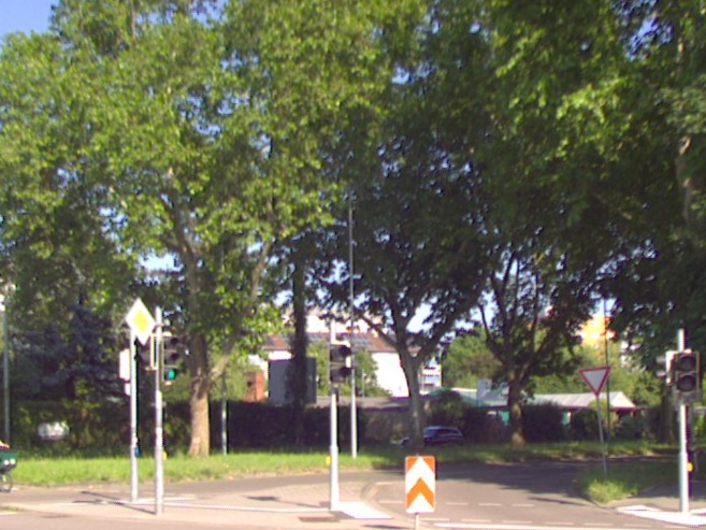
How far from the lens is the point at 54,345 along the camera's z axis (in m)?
55.3

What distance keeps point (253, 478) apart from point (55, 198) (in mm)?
12893

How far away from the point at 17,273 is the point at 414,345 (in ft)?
57.2

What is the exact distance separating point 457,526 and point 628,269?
4298cm

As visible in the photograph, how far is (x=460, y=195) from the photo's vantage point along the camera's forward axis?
163 feet

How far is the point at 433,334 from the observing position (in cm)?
4576

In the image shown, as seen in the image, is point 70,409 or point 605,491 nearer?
point 605,491

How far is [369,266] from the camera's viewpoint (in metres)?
41.6

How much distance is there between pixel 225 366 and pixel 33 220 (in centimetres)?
818

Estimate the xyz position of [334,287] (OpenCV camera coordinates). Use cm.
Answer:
(-82, 92, 4493)

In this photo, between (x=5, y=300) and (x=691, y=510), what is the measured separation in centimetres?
3824

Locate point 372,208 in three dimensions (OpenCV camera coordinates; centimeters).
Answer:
(75, -226, 4555)

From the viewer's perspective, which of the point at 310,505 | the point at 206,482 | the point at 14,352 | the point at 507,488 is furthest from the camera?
the point at 14,352

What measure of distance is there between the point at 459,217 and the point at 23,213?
17547 millimetres

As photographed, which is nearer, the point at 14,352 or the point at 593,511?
the point at 593,511

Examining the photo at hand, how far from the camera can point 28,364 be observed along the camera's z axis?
179 feet

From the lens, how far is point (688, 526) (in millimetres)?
19103

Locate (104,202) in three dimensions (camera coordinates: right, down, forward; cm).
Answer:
(-839, -204, 3615)

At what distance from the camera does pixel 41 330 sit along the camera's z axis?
4551 centimetres

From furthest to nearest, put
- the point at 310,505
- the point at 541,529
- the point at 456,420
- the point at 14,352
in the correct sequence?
the point at 456,420 > the point at 14,352 > the point at 310,505 > the point at 541,529

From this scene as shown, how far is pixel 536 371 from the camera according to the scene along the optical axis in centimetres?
5625

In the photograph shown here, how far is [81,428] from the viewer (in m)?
53.2
